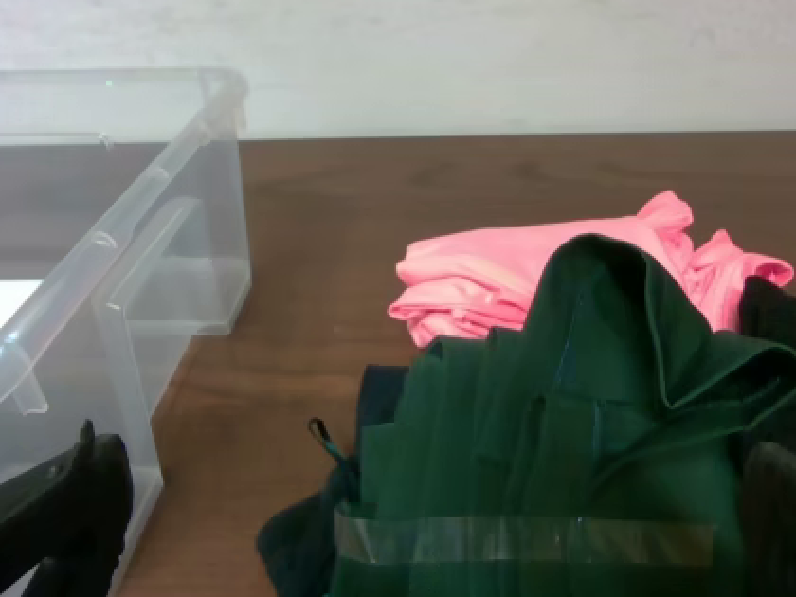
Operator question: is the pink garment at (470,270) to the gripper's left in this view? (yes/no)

No

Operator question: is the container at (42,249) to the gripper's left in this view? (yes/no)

Yes

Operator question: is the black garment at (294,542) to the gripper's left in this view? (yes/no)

Yes

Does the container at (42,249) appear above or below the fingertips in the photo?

Above

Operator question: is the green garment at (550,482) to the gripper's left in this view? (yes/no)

No

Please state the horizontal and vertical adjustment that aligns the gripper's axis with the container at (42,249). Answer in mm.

269 mm left, 92 mm down

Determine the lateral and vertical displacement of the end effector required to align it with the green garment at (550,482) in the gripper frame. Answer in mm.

34 mm right, 64 mm down

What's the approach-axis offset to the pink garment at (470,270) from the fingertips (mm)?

Approximately 248 mm

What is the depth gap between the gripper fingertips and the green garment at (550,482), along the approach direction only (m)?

Approximately 0.068 m

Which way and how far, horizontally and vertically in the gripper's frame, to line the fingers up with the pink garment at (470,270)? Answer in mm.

19 mm right, 78 mm down

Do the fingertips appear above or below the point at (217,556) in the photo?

Above

